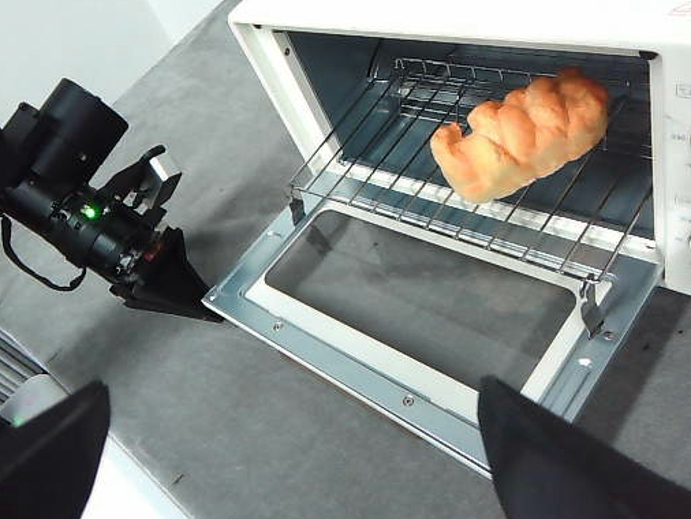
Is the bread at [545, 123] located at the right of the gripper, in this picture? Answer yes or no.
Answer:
Yes
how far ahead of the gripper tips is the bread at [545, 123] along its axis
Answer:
Approx. 10.4 in
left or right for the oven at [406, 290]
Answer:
Right
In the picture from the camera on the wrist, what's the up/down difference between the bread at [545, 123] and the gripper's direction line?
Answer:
0.4 in up
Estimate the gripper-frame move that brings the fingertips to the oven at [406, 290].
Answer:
3.6 in right / 5.3 in down / 13.4 in forward
